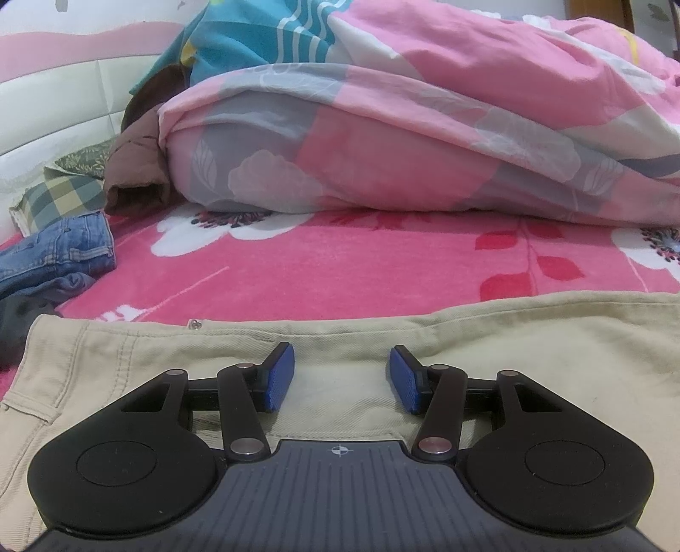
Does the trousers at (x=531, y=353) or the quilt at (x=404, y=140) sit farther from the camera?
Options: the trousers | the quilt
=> the quilt
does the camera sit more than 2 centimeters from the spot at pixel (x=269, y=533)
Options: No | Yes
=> Yes
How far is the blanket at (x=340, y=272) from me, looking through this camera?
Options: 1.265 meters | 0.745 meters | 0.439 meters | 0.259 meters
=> 0.259 meters
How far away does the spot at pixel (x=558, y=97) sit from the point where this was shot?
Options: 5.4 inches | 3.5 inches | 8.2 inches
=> 8.2 inches
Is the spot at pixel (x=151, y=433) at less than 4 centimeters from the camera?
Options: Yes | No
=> No
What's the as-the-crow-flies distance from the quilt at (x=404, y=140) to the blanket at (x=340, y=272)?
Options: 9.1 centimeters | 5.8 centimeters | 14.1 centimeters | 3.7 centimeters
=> 14.1 centimeters
